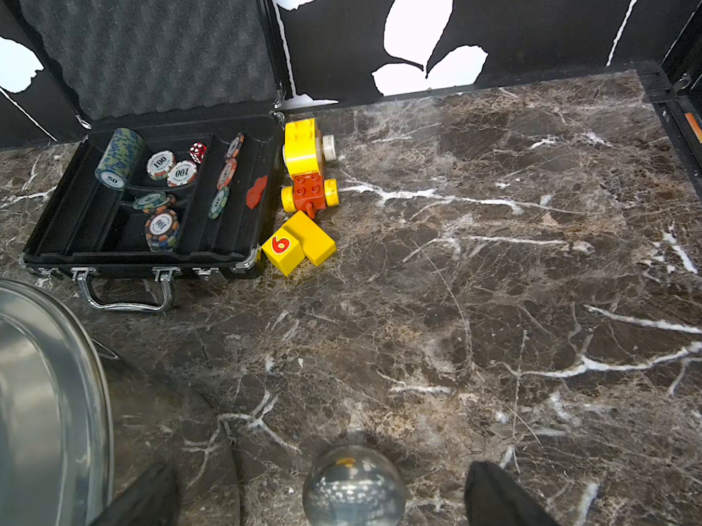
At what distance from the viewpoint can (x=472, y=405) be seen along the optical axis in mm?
283

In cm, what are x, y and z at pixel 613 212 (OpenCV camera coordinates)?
(24.1, -4.3, 35.1)

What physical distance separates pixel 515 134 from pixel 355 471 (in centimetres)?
36.2

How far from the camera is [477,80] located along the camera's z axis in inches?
18.81

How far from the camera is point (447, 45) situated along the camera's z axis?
44.6cm

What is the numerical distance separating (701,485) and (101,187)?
0.623m

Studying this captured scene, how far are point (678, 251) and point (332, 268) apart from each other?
29.8 cm

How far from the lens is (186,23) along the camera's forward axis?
1.212 feet

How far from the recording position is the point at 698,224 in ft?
1.108

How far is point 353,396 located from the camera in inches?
11.61

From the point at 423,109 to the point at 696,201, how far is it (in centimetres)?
27.1

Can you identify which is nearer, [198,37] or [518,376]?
[518,376]

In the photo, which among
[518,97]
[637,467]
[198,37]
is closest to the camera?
[637,467]

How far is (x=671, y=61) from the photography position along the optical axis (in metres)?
0.460

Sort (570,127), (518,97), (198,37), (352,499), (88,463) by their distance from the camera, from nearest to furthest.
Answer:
(88,463), (352,499), (198,37), (570,127), (518,97)

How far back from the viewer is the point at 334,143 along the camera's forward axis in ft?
1.424

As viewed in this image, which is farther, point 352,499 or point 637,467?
point 637,467

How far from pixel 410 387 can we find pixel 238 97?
1.197ft

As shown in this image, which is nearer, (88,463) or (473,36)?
(88,463)

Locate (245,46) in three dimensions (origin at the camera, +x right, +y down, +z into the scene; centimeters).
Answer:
(-11.8, -22.1, 38.2)

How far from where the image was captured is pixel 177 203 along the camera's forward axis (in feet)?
1.281

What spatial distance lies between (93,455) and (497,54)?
0.529m

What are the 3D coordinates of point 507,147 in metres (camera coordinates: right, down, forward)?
(0.168, -0.116, 0.403)
